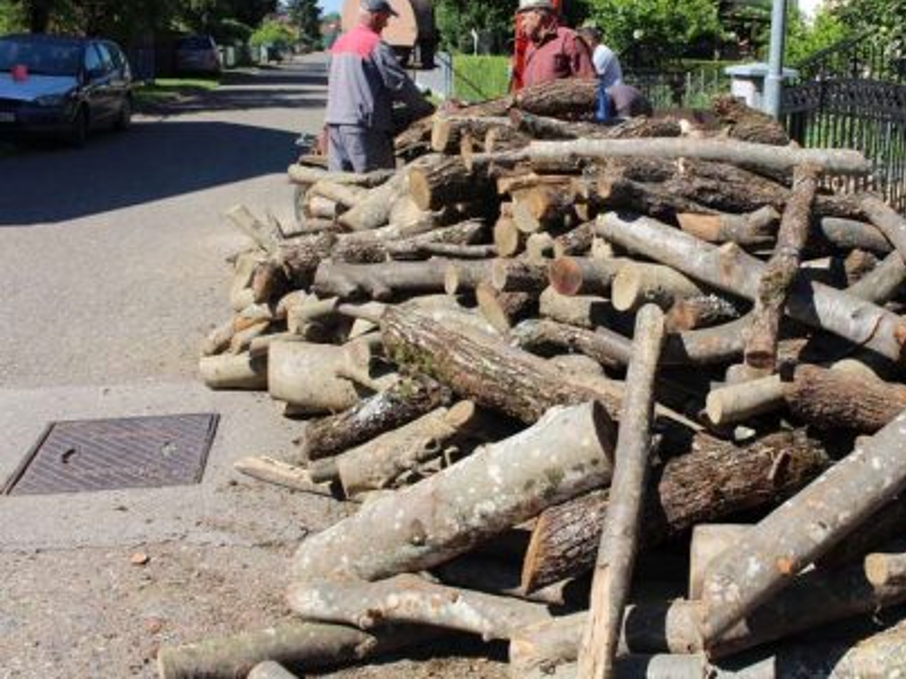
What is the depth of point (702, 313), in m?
5.184
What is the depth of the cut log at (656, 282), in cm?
525.0
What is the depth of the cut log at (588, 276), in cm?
528.1
